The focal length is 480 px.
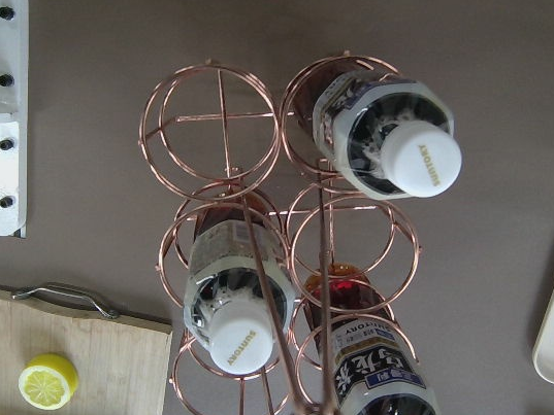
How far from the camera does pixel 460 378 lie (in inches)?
20.51

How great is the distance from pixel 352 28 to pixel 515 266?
0.917ft

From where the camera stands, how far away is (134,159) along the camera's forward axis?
47.2cm

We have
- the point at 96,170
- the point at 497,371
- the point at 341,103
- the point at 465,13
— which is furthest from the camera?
the point at 497,371

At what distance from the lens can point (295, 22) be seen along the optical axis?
0.417m

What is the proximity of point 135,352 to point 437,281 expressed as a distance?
331mm

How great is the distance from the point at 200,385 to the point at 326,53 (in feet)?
1.278

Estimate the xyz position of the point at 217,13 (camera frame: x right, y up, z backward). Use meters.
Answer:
(-0.053, 0.171, -0.420)

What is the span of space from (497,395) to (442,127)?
1.314ft

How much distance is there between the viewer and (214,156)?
0.464 meters

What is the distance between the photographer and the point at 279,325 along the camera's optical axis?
241mm

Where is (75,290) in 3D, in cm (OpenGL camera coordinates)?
(-21.9, -9.1, -52.5)

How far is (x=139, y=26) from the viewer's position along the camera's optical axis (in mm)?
429

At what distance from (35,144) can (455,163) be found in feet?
1.344

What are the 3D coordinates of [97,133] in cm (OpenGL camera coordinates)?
(-17.5, 7.2, -46.6)

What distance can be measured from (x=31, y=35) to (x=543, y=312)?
0.566 meters

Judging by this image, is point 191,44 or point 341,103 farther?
point 191,44

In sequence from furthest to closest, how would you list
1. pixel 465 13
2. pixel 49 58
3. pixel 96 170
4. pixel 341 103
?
1. pixel 96 170
2. pixel 49 58
3. pixel 465 13
4. pixel 341 103

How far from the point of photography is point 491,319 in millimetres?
495

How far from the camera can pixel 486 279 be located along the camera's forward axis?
0.481m

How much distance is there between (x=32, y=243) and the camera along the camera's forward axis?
51.4 cm

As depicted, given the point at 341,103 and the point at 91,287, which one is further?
the point at 91,287

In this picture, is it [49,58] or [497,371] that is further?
[497,371]
